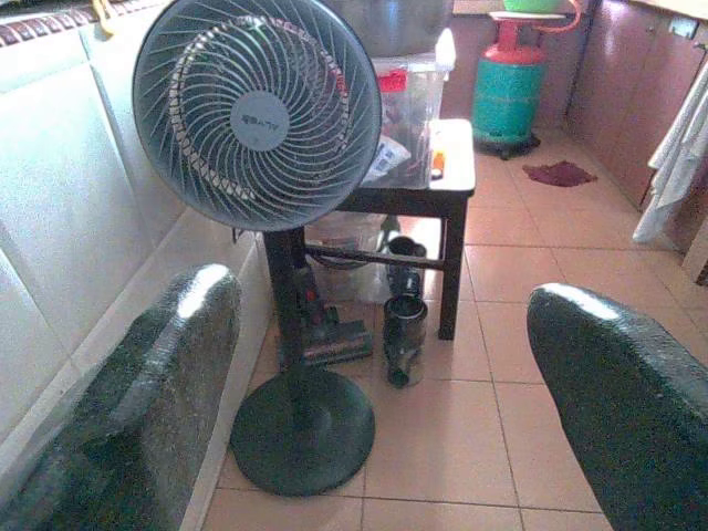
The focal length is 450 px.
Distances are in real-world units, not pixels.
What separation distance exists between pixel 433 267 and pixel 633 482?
93.3 cm

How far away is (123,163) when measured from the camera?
1.713ft

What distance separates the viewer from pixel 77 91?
1.473 ft

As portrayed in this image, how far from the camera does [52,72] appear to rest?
41.8 centimetres

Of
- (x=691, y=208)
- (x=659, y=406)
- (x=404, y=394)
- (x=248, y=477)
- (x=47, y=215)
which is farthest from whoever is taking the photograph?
(x=691, y=208)

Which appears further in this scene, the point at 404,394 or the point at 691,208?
the point at 691,208

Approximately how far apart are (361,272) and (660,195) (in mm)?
941

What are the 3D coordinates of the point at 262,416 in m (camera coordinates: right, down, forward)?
(-0.194, 0.309, 0.912)

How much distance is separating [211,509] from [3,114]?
0.712 meters

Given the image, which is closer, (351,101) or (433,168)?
(351,101)

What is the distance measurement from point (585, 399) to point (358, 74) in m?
0.428

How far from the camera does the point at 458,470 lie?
85.2 cm

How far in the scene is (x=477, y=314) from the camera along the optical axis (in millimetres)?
1178

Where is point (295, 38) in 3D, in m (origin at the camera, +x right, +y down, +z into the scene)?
(-0.060, -0.218, 0.433)

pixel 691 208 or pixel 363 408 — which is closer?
pixel 363 408

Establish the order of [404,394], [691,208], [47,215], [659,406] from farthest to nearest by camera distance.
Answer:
1. [691,208]
2. [404,394]
3. [47,215]
4. [659,406]

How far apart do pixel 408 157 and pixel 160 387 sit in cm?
81.2

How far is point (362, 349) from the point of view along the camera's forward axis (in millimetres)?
1048

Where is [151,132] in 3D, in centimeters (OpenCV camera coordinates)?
(-20.8, -13.2, 45.0)

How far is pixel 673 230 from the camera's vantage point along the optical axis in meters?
1.397

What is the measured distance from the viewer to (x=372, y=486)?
0.833m

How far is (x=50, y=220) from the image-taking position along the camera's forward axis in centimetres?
41.6

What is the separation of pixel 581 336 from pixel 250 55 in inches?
17.30
